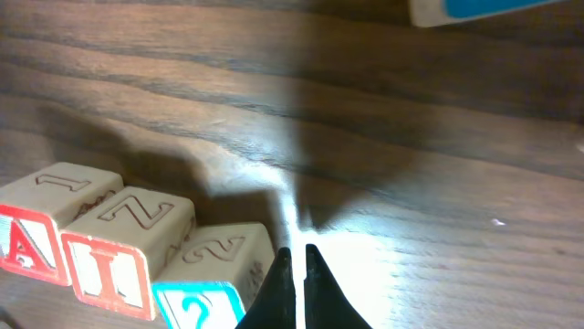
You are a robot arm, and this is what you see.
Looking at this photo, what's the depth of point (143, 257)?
3.4 inches
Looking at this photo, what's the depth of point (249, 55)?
3.4 inches
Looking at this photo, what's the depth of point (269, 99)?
3.6 inches
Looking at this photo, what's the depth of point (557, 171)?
3.2 inches
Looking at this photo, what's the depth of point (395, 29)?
3.0 inches
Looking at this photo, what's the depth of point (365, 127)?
3.5 inches
